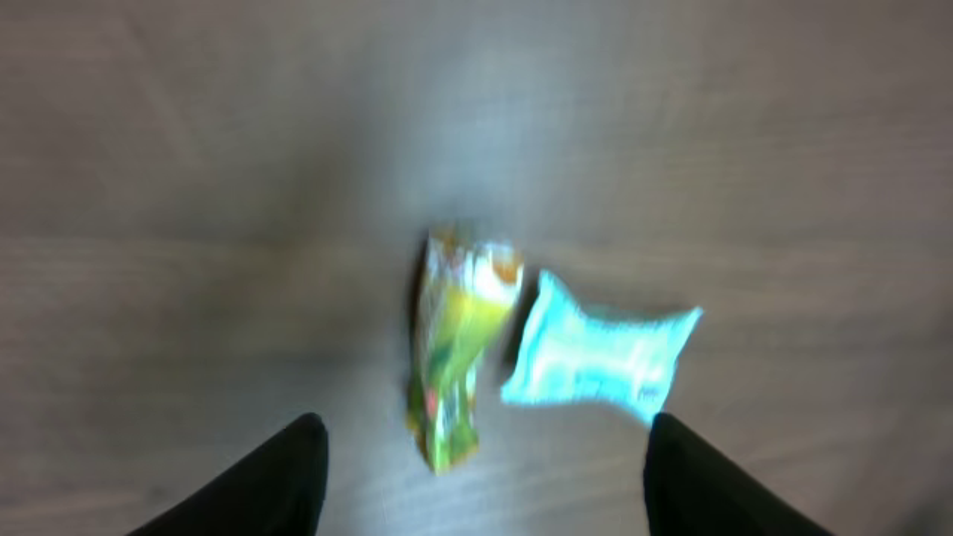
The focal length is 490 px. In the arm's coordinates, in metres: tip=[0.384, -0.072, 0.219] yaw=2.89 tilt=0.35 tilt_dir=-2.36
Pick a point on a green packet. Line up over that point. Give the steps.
Green packet: at (471, 277)
Where the gripper would land: (413, 266)
Gap right in the picture ≈ 0.028 m
Gap up in the picture ≈ 0.002 m
Picture right, in the arm's axes = (cos(yaw), sin(yaw)) = (cos(2.89), sin(2.89)) = (-0.969, 0.249)
Picture up, in the arm's axes = (-sin(yaw), cos(yaw)) = (-0.249, -0.969)
Move = gap right · picture right + gap up · picture up = 0.028 · (-0.969, 0.249) + 0.002 · (-0.249, -0.969) = (-0.028, 0.005) m
New position = tip + move = (0.384, -0.072) + (-0.028, 0.005) = (0.356, -0.067) m
Length of the move = √((-0.028)² + 0.005²) = 0.028 m
Lined up before moving (within 0.02 m)? 0.028 ≥ 0.02, so no
